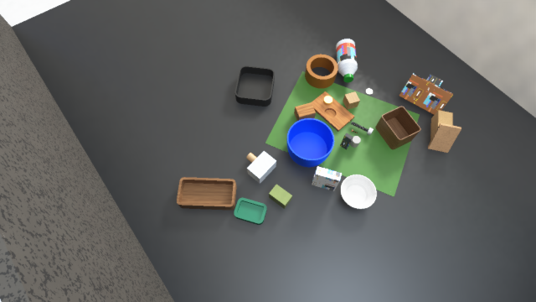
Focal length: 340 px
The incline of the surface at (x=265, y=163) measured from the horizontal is 0 degrees.
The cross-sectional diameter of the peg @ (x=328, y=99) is 27 mm.
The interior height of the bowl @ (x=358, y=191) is 27 mm.
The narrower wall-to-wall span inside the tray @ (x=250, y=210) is 40 mm.
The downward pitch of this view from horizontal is 65 degrees.
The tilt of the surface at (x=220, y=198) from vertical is 90 degrees.
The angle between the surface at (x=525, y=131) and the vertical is 90 degrees.
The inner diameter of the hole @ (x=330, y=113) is 36 mm.
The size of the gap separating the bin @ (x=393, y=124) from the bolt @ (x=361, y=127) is 17 mm.
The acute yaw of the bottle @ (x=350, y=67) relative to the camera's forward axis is 0 degrees.
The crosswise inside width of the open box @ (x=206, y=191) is 65 mm.
